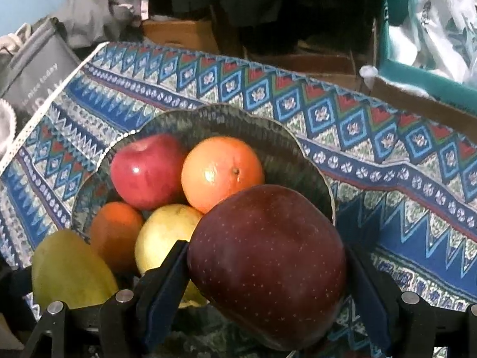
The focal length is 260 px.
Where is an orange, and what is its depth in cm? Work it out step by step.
Location: (221, 167)
Opposite edges: (182, 188), (253, 151)
Span in the image = sqrt((253 - 182)^2 + (188 - 151)^2) = 80 px
Real span ≈ 6.2 cm
Distance = focal length * real span / span in the image = 260 * 6.2 / 80 = 20.1 cm
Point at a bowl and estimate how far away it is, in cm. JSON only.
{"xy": [207, 355], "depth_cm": 17.3}
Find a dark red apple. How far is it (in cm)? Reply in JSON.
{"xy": [265, 255], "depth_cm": 8.3}
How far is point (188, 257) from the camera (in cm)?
10.1
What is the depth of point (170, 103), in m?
0.297
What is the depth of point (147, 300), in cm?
7.0
